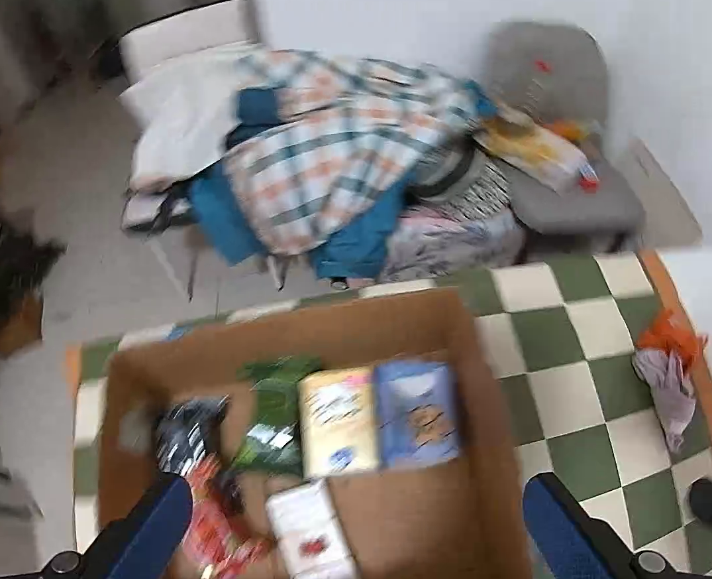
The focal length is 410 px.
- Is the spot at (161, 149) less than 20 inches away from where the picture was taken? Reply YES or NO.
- NO
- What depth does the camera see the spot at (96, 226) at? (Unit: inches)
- about 64.6 inches
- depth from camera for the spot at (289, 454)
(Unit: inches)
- about 13.2 inches
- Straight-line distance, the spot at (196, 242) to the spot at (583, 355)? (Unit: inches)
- about 56.0 inches
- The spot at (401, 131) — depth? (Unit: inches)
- about 34.5 inches
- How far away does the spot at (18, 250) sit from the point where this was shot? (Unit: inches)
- about 52.0 inches
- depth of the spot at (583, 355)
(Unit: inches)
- about 16.2 inches
